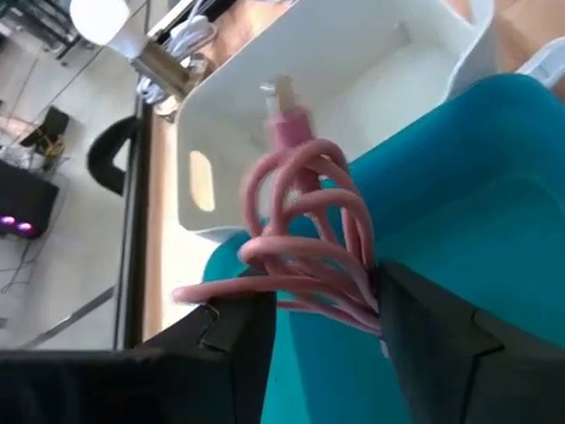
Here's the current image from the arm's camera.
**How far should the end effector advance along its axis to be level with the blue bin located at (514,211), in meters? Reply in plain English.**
The forward offset of the blue bin located at (514,211) from the gripper's fingertips along the gripper's pointing direction is 0.09 m.

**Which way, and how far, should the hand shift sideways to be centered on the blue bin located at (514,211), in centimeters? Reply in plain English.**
The arm's lateral step to align the jaws with the blue bin located at (514,211) is 10 cm to the right.

